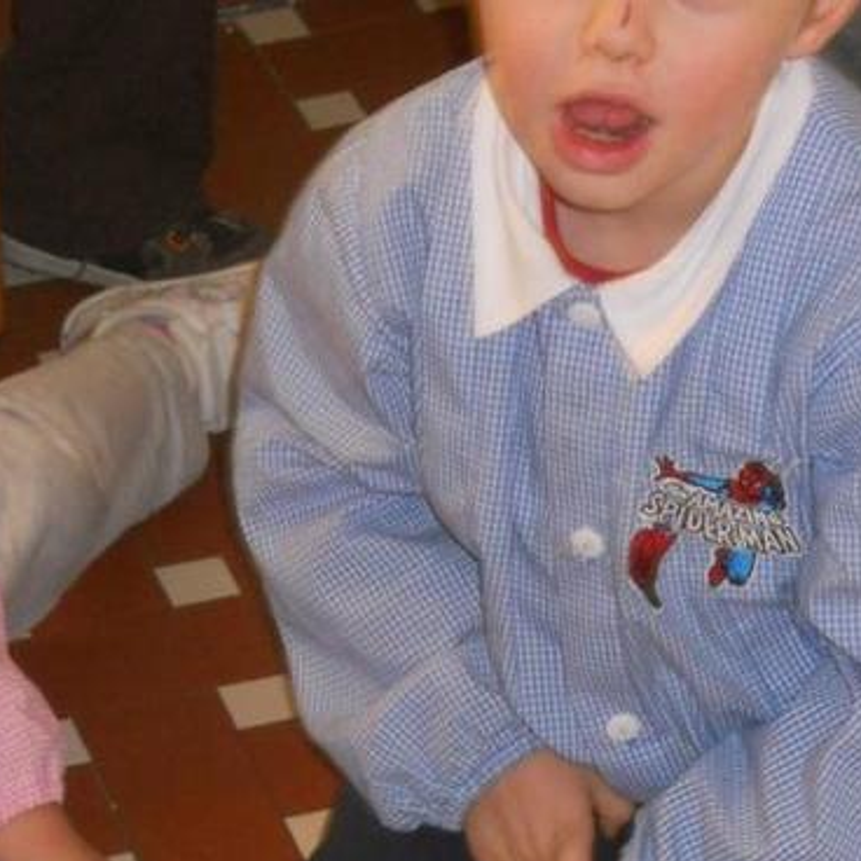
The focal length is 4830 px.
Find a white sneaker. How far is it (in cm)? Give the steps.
Location: (183, 324)
Opposite edges: (78, 300), (242, 342)
Size in the image = sqrt((242 - 78)^2 + (342 - 300)^2) = 169 px
True size ≈ 8.6 cm
Distance from the camera = focal length * true size / size in the image = 4830 * 8.6 / 169 = 245.8 cm
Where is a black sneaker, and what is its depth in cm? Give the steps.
Location: (148, 256)
Opposite edges: (8, 270), (265, 239)
Size in the image = sqrt((265 - 8)^2 + (270 - 239)^2) = 259 px
True size ≈ 14.0 cm
Distance from the camera = focal length * true size / size in the image = 4830 * 14.0 / 259 = 261.1 cm
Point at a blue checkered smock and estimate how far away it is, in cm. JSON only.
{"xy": [714, 574], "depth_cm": 191.2}
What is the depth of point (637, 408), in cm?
188.1
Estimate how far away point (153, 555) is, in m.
2.422
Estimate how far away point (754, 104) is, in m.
1.807
